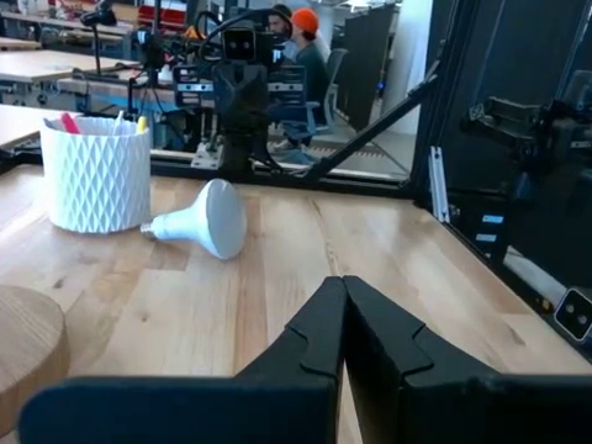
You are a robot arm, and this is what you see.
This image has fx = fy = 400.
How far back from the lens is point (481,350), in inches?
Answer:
Close to 14.5in.
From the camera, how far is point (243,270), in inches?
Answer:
Close to 18.0in.
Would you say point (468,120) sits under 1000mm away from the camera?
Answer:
Yes.
